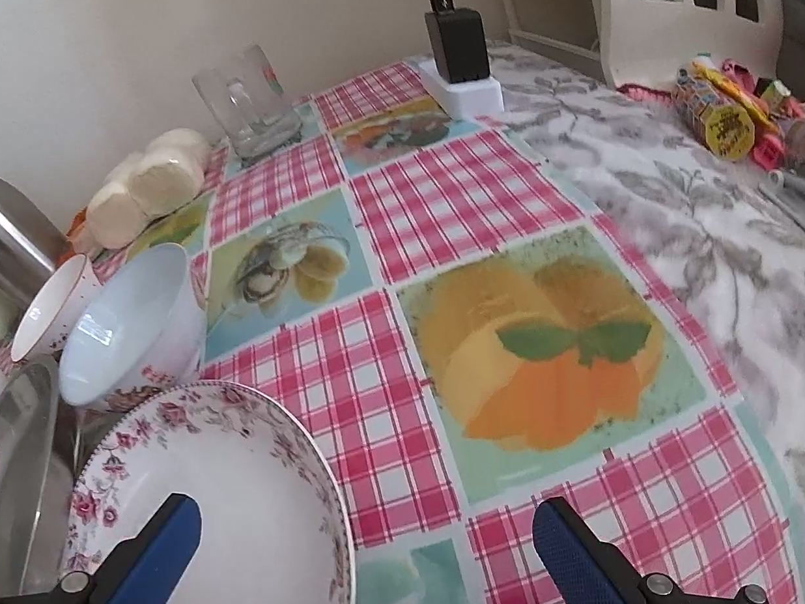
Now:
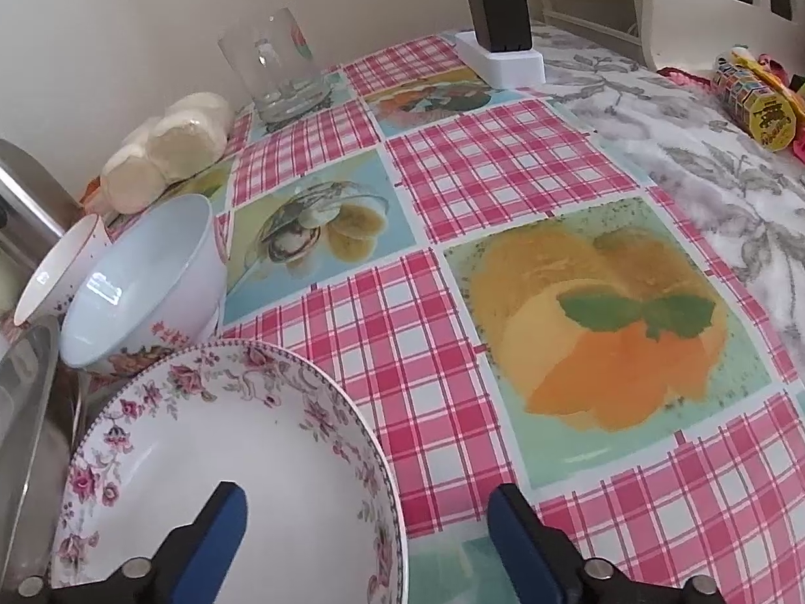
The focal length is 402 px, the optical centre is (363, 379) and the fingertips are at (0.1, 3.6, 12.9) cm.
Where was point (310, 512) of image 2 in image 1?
[280, 525]
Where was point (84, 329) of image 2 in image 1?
[80, 369]
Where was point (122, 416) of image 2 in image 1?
[118, 447]
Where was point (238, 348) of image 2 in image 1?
[216, 388]
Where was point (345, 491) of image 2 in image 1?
[309, 508]
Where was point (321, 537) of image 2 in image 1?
[290, 548]
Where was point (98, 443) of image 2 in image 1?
[97, 471]
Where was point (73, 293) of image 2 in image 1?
[67, 332]
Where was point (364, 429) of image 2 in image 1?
[319, 458]
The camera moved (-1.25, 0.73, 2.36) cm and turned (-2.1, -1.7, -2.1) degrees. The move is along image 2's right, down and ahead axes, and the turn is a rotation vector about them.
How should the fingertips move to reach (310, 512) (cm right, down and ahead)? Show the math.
In image 1: (280, 525)
Lens distortion: too large to triangulate
Depth ≈ 13.4 cm
Right of the camera ≈ -1.8 cm
Down from the camera ≈ 4.6 cm
From the fingertips = (right, down, depth) - fingertips = (-1.8, 4.6, 13.4) - (0.1, 3.6, 12.9) = (-1.9, 1.0, 0.5) cm
Is that point where the fingertips would close? maybe
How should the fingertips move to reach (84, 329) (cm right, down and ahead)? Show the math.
In image 1: (80, 369)
Lens distortion: too large to triangulate
Depth ≈ 19.3 cm
Right of the camera ≈ -16.3 cm
Down from the camera ≈ -3.0 cm
From the fingertips = (right, down, depth) - fingertips = (-16.3, -3.0, 19.3) - (0.1, 3.6, 12.9) = (-16.4, -6.6, 6.4) cm
Is that point where the fingertips would close? no
